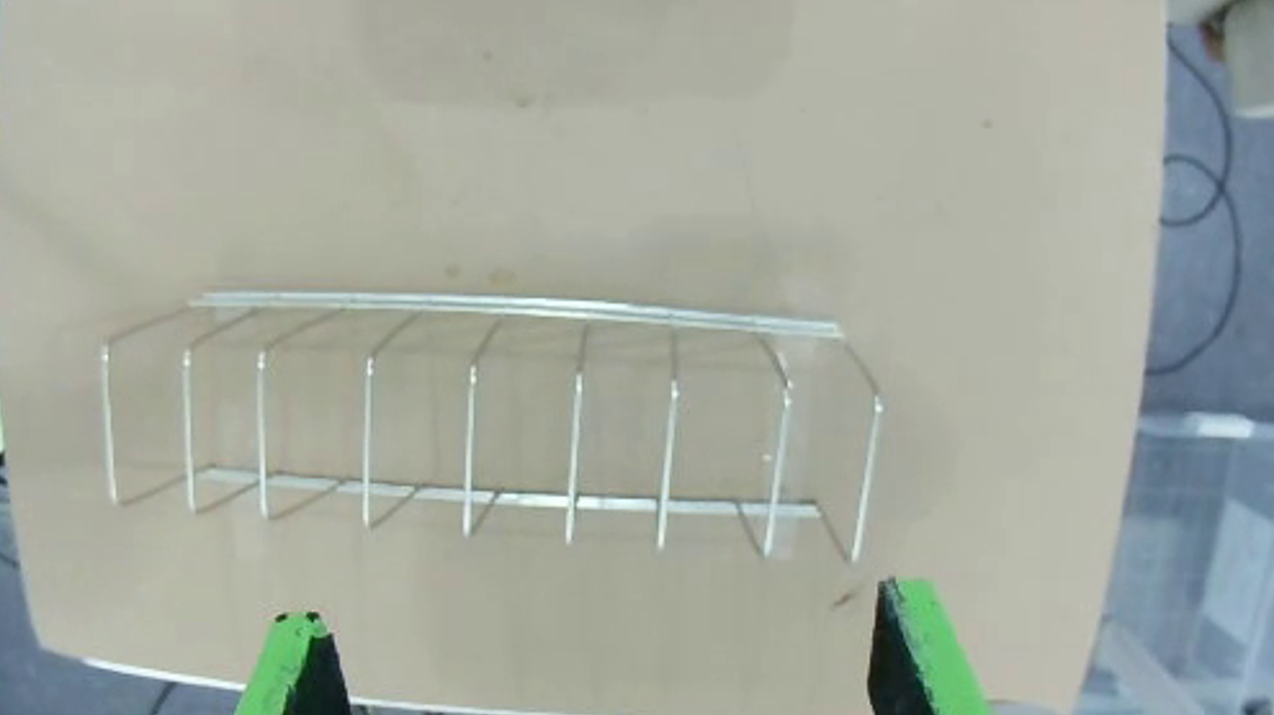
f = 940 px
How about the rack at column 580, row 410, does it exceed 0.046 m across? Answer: yes
